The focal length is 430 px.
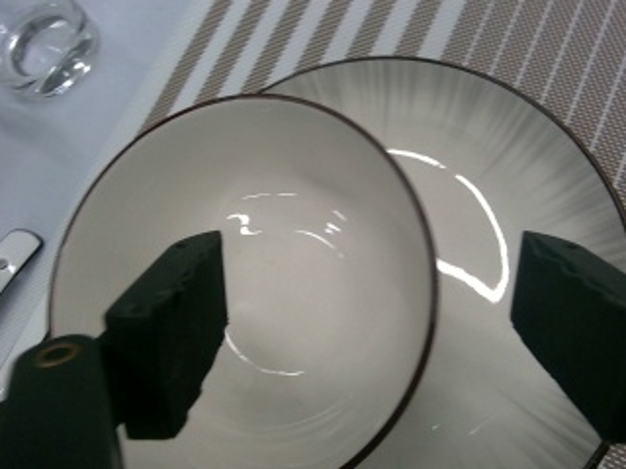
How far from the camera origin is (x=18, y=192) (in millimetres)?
243

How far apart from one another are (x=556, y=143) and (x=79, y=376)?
15.8cm

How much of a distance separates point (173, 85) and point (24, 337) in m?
0.15

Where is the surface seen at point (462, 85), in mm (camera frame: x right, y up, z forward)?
(59, 59, 164)

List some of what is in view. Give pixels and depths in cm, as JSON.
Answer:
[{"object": "bowl", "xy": [241, 284], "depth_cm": 19.3}, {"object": "plate", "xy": [544, 196], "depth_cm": 15.6}]

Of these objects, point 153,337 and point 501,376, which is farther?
point 501,376

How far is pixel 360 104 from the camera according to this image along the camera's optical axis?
0.18 m

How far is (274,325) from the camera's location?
0.608 feet

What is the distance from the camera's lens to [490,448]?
0.14 meters

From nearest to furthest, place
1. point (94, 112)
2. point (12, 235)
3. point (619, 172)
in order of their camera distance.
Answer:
point (619, 172)
point (12, 235)
point (94, 112)

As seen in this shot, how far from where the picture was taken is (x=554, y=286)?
7.8 cm

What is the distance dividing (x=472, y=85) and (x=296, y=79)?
72 millimetres

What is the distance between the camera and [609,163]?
168mm

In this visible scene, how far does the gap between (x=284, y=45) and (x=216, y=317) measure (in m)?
0.18

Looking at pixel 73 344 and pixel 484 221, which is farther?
pixel 484 221

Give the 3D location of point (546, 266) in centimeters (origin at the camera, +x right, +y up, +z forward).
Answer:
(4.5, -0.6, 8.0)

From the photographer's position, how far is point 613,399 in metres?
0.07

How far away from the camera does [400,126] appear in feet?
0.60
